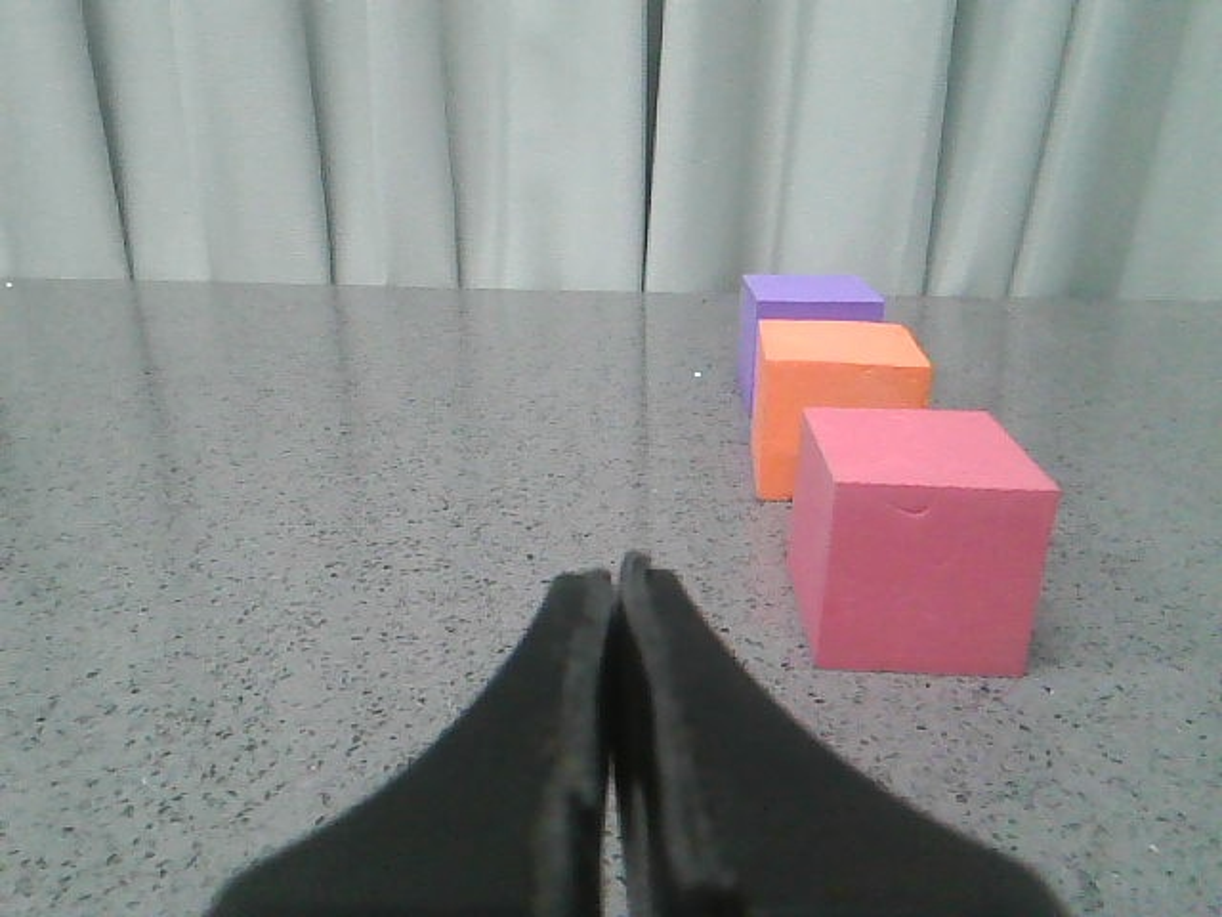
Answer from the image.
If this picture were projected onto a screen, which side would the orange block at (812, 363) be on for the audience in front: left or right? right
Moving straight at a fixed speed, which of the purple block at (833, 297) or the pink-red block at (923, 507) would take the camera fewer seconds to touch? the pink-red block
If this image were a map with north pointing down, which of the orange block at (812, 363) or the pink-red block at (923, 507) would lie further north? the pink-red block
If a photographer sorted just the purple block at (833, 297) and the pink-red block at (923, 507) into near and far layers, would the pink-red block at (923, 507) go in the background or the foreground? the foreground
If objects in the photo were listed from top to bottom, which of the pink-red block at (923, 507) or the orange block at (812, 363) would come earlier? the orange block
